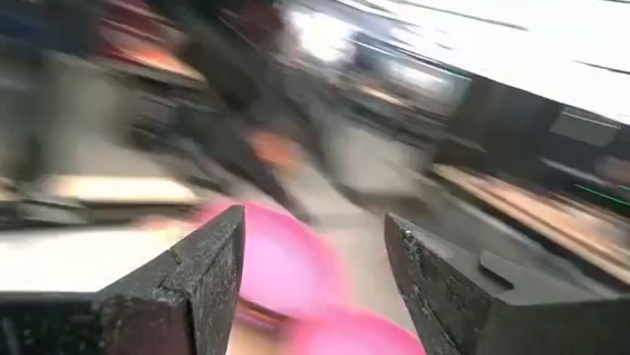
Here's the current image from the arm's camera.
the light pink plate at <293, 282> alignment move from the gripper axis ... 1.2 cm right and 24.3 cm down.
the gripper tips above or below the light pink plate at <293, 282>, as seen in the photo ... Above.
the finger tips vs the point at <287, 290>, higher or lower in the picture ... Higher.
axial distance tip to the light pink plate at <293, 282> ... 25.9 cm.
